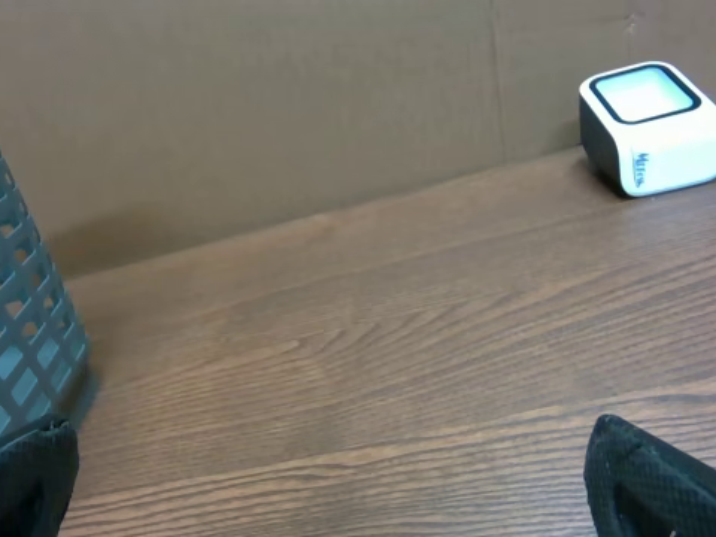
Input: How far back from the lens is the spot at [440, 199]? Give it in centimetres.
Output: 57.9 cm
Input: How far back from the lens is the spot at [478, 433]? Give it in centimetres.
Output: 29.2 cm
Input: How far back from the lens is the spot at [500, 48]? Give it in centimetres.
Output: 55.2 cm
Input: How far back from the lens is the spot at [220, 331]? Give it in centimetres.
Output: 45.4 cm
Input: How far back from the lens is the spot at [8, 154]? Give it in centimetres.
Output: 60.8 cm
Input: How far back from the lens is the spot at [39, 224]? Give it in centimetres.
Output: 65.8 cm
